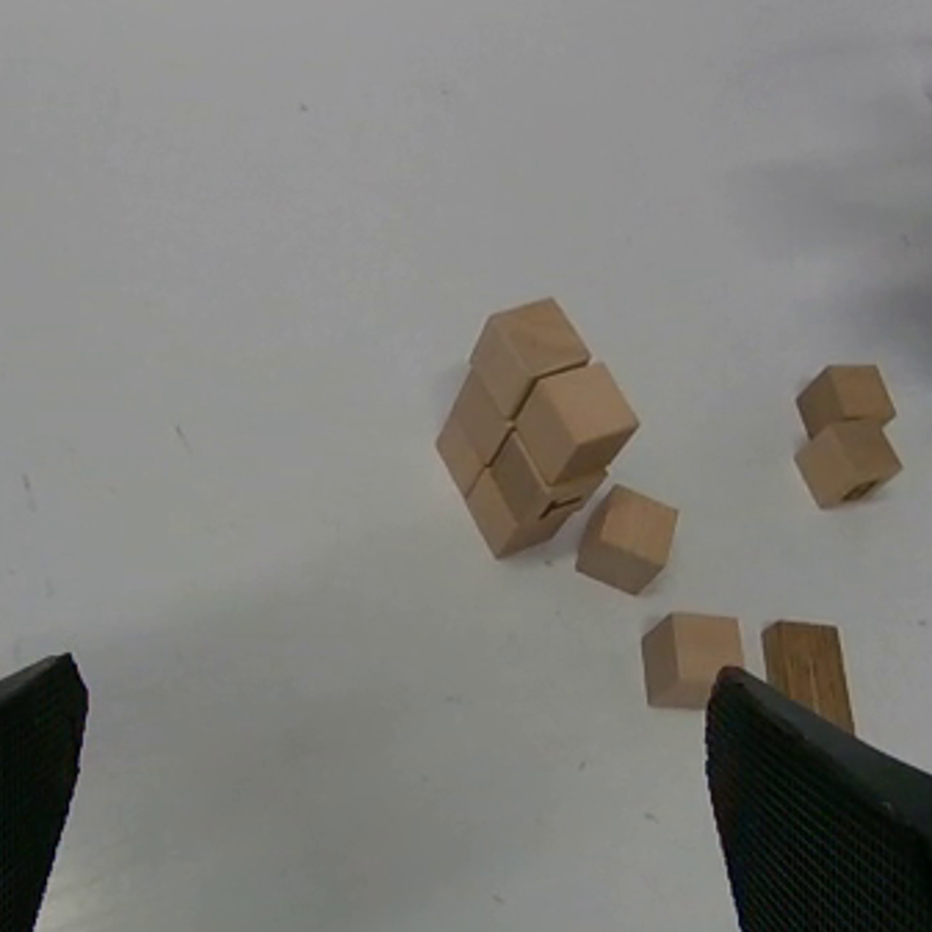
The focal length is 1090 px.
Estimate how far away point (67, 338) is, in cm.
45.4
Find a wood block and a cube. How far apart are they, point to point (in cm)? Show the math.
Wood block: at (629, 543), depth: about 44.4 cm
Cube: at (579, 418), depth: about 39.2 cm
Difference in the image plane: about 5.2 cm
Depth difference = 44.4 - 39.2 = 5.2 cm
Distance = sqrt(difference in the image plane^2 + depth difference^2) = sqrt(5.2^2 + 5.2^2) = 7.4 cm
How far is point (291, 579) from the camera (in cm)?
43.1
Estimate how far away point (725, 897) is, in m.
0.419
